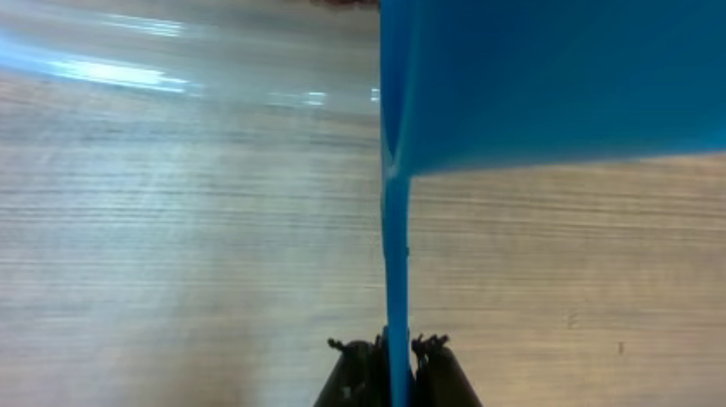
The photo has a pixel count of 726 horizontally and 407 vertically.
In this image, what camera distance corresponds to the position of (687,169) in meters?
0.221

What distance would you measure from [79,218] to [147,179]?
0.032 metres

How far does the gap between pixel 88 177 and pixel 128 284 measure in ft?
0.176

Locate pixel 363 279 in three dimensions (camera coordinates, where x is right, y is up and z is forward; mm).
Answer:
(1, -33, 247)

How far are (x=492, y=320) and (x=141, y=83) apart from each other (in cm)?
18.6

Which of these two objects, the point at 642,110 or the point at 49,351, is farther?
the point at 49,351

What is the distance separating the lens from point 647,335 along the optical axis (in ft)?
0.951

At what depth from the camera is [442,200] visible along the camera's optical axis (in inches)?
8.73

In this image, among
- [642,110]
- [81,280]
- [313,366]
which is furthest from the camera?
[313,366]

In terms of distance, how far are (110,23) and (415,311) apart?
0.171 m

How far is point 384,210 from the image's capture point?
0.223 m

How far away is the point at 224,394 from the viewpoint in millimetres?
289

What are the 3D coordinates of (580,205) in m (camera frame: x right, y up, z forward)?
(0.092, -0.001, 0.229)

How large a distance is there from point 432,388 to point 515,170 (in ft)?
0.504

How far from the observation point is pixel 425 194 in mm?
219

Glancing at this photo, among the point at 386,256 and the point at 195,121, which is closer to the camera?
the point at 195,121

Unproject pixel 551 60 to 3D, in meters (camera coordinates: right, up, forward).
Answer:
(0.065, 0.049, 0.185)

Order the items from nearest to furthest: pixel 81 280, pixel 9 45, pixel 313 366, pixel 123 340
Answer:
pixel 9 45 → pixel 81 280 → pixel 123 340 → pixel 313 366

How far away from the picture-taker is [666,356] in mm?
304

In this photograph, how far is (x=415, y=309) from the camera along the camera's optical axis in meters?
0.262

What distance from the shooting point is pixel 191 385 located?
283mm

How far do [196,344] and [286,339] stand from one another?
4.0 cm

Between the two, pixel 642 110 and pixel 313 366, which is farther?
pixel 313 366
